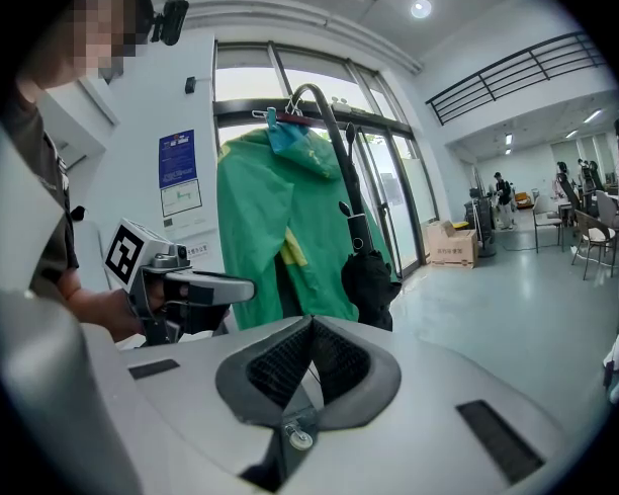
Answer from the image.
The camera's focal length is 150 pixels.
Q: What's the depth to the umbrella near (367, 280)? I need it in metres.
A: 0.240 m from the camera.
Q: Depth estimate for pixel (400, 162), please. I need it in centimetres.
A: Its depth is about 232.8 cm.
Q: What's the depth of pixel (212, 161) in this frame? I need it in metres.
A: That's 0.972 m.
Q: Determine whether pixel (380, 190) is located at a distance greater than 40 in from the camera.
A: yes
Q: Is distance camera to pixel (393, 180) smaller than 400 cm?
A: yes
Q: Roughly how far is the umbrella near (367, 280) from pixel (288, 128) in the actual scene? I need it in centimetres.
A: About 43.3 cm, straight-line.
